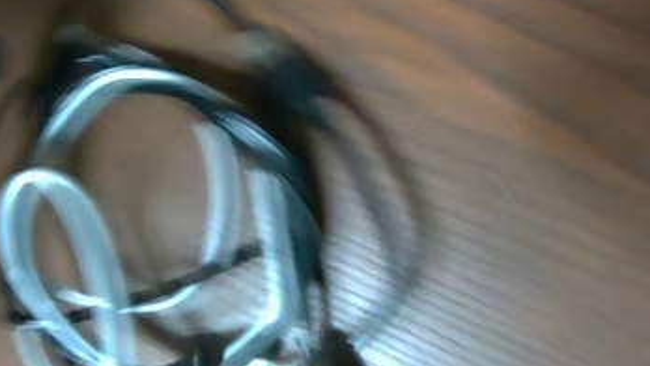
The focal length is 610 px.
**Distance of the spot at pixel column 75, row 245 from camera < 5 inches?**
no

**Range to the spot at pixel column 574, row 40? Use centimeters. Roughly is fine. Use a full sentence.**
The camera sees the spot at pixel column 574, row 40 at a depth of 18 centimeters.

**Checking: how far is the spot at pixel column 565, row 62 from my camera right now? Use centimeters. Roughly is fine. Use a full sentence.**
The spot at pixel column 565, row 62 is at a depth of 18 centimeters.

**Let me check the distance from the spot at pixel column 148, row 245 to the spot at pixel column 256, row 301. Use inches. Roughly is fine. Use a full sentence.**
A straight line from the spot at pixel column 148, row 245 to the spot at pixel column 256, row 301 would be 2 inches long.

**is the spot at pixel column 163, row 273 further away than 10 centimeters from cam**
yes

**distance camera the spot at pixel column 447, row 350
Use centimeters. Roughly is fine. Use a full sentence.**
From where the picture was taken, the spot at pixel column 447, row 350 is about 19 centimeters away.

